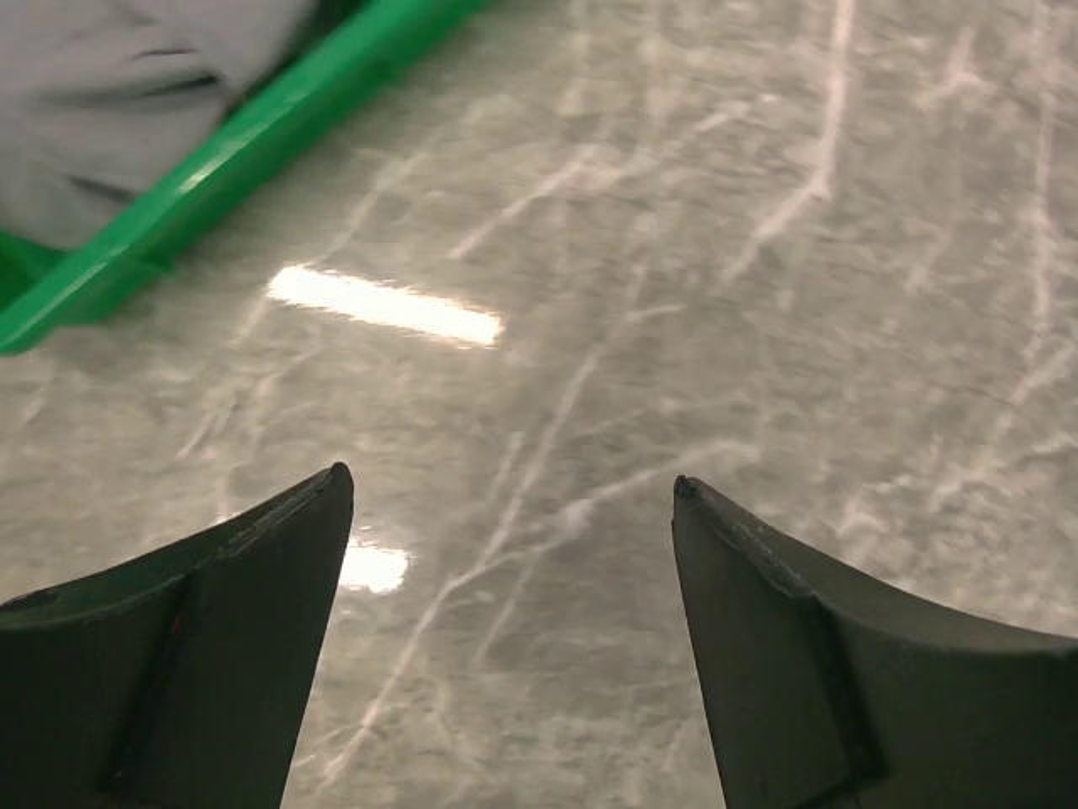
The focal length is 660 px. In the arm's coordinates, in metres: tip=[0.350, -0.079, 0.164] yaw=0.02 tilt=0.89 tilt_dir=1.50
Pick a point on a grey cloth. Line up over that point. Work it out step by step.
Grey cloth: at (113, 85)
Where the gripper would land: (488, 448)
Error right in the picture ≈ -0.130 m
Error up in the picture ≈ 0.124 m
Picture right, in the arm's axes = (cos(yaw), sin(yaw)) = (cos(0.02), sin(0.02)) = (1.000, 0.020)
Picture up, in the arm's axes = (-sin(yaw), cos(yaw)) = (-0.020, 1.000)
Move = error right × picture right + error up × picture up = -0.130 × (1.000, 0.020) + 0.124 × (-0.020, 1.000) = (-0.132, 0.121) m
Target = tip + move = (0.350, -0.079) + (-0.132, 0.121) = (0.218, 0.042) m
Distance to move = √((-0.132)² + 0.121²) = 0.179 m
Already lined up (within 0.02 m)? 0.179 ≥ 0.02, so no
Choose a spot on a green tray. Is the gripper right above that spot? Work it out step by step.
Green tray: at (51, 287)
Where the gripper would land: (488, 448)
Error right in the picture ≈ -0.154 m
Error up in the picture ≈ 0.057 m
Picture right, in the arm's axes = (cos(yaw), sin(yaw)) = (cos(0.02), sin(0.02)) = (1.000, 0.020)
Picture up, in the arm's axes = (-sin(yaw), cos(yaw)) = (-0.020, 1.000)
Move = error right × picture right + error up × picture up = -0.154 × (1.000, 0.020) + 0.057 × (-0.020, 1.000) = (-0.155, 0.054) m
Target = tip + move = (0.350, -0.079) + (-0.155, 0.054) = (0.195, -0.025) m
Distance to move = √((-0.155)² + 0.054²) = 0.164 m
Lined up (within 0.02 m)? 0.164 ≥ 0.02, so no
